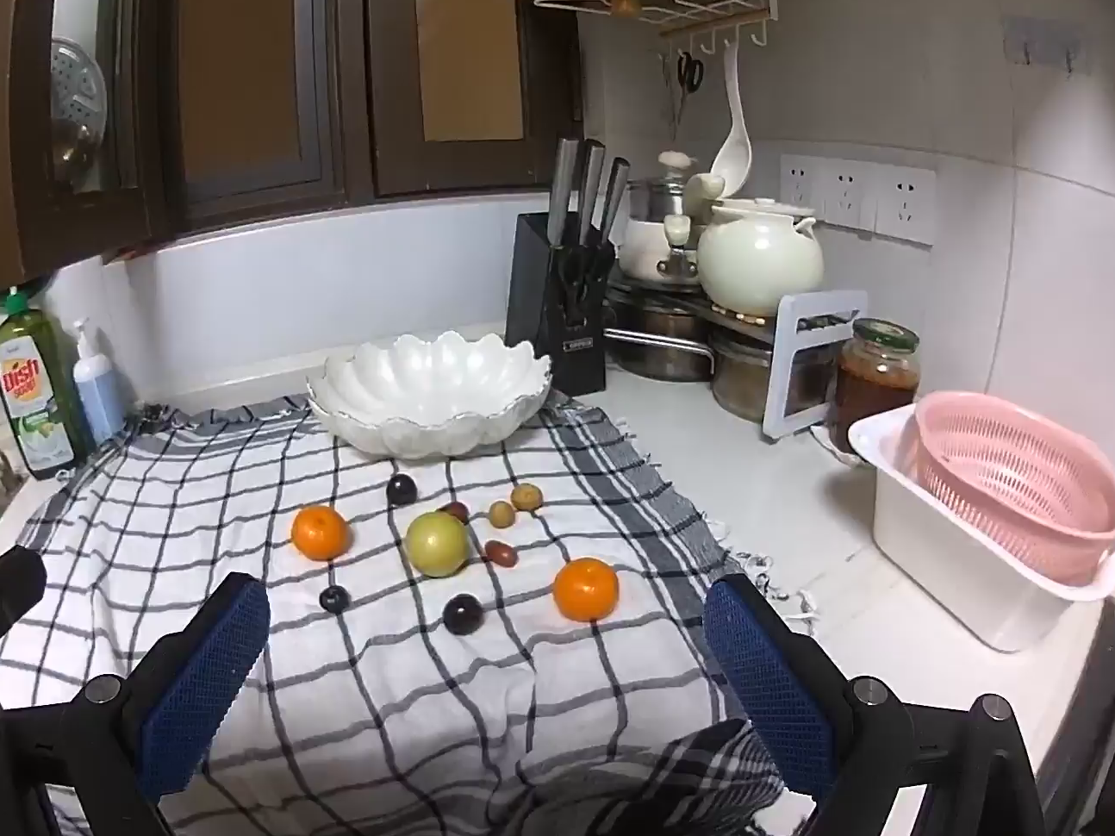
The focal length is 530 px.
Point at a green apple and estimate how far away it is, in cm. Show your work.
Location: (437, 542)
Endpoints: (422, 514), (452, 575)
Size in the image = √((452 - 422)² + (575 - 514)²) = 68 px
True size ≈ 5.0 cm
Distance from the camera = focal length × true size / size in the image = 530 × 5.0 / 68 = 39.0 cm
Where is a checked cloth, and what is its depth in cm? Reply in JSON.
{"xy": [394, 687], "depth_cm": 29.3}
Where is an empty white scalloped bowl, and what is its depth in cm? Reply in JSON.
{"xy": [432, 398], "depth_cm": 68.0}
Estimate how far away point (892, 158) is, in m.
0.438
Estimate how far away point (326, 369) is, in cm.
63.3
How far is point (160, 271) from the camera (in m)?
0.603
